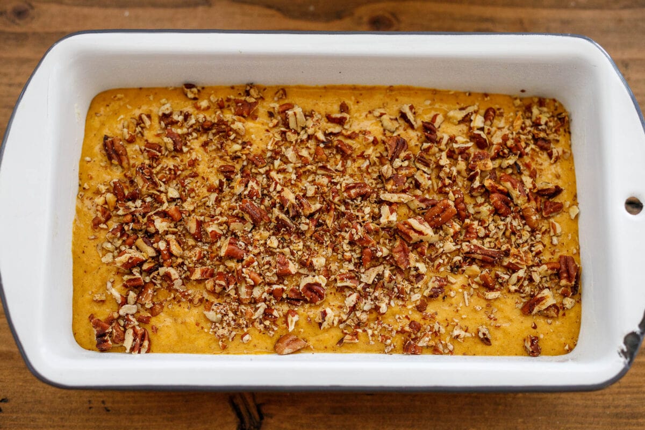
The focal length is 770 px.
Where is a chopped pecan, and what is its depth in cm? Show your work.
Pixel: (416, 230)
Opposite edges: (396, 225), (438, 236)
Size in pixels = √((438 − 396)² + (236 − 225)²) = 43 px
Real size ≈ 1.9 cm
Depth = focal length × real size ÷ size in pixels = 770 × 1.9 ÷ 43 = 34.0 cm
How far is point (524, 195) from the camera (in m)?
0.337
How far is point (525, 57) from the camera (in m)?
0.328
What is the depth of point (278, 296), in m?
0.330
